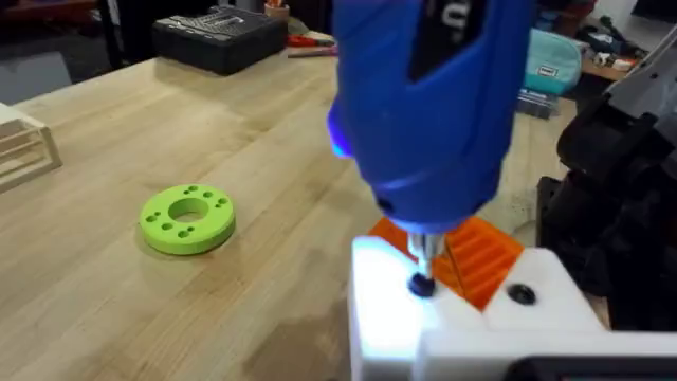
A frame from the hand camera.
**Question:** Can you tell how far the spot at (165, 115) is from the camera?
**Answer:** Looks like 56.3 centimetres.

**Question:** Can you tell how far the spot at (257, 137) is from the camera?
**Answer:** Looks like 55.0 centimetres.

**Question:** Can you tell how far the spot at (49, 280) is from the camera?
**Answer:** Looks like 32.2 centimetres.

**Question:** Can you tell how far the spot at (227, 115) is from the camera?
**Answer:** Looks like 58.6 centimetres.

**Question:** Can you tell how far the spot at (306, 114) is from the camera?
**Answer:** Looks like 62.3 centimetres.

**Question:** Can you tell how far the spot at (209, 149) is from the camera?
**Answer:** Looks like 50.7 centimetres.

